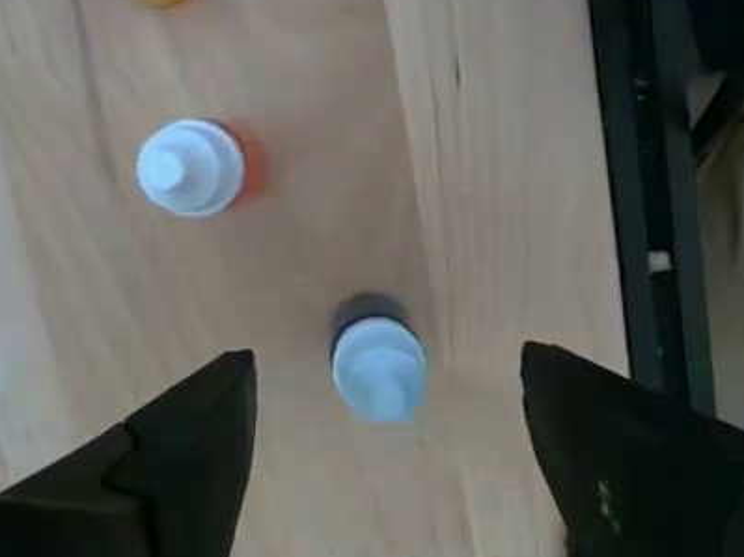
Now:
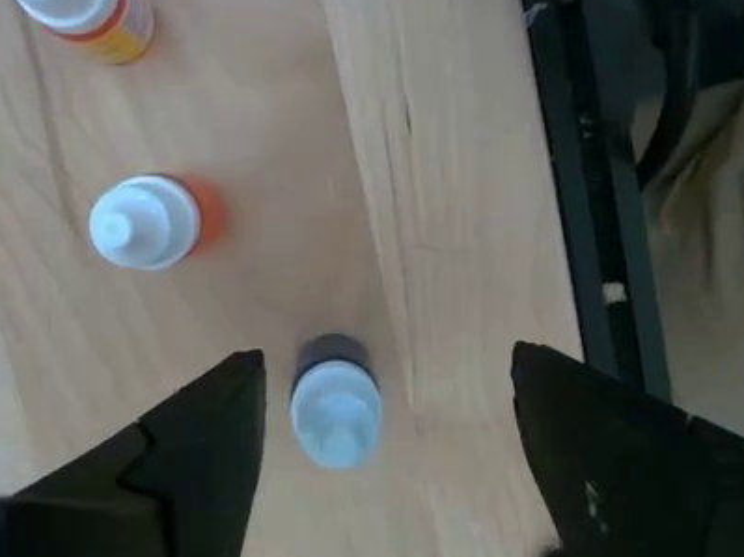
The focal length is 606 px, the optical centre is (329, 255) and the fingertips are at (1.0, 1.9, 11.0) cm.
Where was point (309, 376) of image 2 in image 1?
[351, 331]
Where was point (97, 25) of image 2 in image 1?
out of view
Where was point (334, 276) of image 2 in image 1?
[374, 235]
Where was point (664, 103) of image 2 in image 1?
[726, 73]
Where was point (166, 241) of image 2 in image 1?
[215, 186]
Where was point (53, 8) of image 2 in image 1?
out of view
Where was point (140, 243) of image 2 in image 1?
[189, 187]
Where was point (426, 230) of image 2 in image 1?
[470, 190]
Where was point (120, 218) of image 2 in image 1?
[171, 160]
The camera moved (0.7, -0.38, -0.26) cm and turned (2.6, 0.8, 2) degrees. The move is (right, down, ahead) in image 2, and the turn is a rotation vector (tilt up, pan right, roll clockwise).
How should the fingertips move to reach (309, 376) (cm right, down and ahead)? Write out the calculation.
Match in image 1: (351, 331)
Lens distortion: small
Corrected for the turn = (351, 331) rotated by (-2.6, -0.8, -2) degrees = (346, 358)
Parallax in x = 346 − 309 = 37 px
Pixels from centre = 346 − 329 = 17 px
Depth = (focal length × move right − pixels from centre × move ahead) ÷ parallax = (606 × 0.7 − 17 × (-0.26)) ÷ 37 = (424.2 − (-4.42)) ÷ 37 = 428.62 ÷ 37 = 11.6 cm
Right of the camera = (x − centre x) × depth ÷ focal length = (309 − 329) × 11.6 ÷ 606 = -0.4 cm
Down from the camera = (y − centre y) × depth ÷ focal length = (376 − 255) × 11.6 ÷ 606 = 2.3 cm
From the fingertips = (right, down, depth) − fingertips = (-0.4, 2.3, 11.6) − (1.0, 1.9, 11.0) = (-1.4, 0.4, 0.6) cm
Between the fingers? yes
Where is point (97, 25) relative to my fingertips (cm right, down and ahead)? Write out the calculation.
Match in image 1: out of view, so can't triangulate
Depth ≈ 10.7 cm
Right of the camera = (x − centre x) × depth ÷ focal length = (97 − 329) × 10.7 ÷ 606 = -4.1 cm
Down from the camera = (y − centre y) × depth ÷ focal length = (25 − 255) × 10.7 ÷ 606 = -4.1 cm
From the fingertips = (right, down, depth) − fingertips = (-4.1, -4.1, 10.7) − (1.0, 1.9, 11.0) = (-5.1, -6.0, -0.3) cm
Between the fingers? no
